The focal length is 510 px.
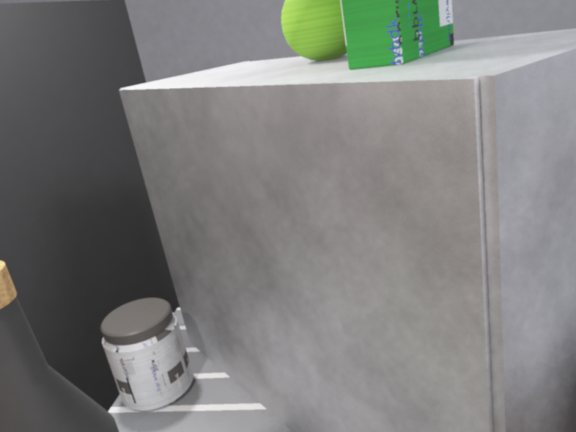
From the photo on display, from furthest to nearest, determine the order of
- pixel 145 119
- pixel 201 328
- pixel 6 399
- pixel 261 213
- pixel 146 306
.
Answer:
pixel 201 328 > pixel 146 306 > pixel 145 119 > pixel 261 213 > pixel 6 399

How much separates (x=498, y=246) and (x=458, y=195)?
0.03 metres

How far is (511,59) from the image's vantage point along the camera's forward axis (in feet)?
0.85

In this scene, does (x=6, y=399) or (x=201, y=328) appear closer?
(x=6, y=399)

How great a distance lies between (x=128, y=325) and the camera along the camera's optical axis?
57.5 centimetres

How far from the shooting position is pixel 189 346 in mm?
708

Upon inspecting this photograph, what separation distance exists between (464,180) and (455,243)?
3.6 centimetres

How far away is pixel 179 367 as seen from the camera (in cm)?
59.7

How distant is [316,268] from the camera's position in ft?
1.25

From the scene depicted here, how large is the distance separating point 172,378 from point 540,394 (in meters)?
0.41

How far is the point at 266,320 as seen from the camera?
0.48 metres

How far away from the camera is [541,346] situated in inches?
11.48

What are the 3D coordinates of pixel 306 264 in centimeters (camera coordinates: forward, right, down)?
(39.0, 1.4, 3.7)

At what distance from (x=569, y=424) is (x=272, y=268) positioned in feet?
0.80

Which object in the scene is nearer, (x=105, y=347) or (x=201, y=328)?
(x=105, y=347)

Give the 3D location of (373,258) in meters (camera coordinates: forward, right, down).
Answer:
(0.322, 0.054, 0.027)

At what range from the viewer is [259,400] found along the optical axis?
57.2 cm

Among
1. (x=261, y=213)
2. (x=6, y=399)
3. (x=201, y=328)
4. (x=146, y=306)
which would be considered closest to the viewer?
(x=6, y=399)

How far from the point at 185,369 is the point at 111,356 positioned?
0.290 ft

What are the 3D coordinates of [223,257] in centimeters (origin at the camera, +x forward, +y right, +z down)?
(51.6, -6.6, 4.2)

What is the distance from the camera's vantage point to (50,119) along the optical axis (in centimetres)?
92.3

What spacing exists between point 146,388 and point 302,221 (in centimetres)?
32.8

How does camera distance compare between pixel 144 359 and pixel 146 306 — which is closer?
pixel 144 359
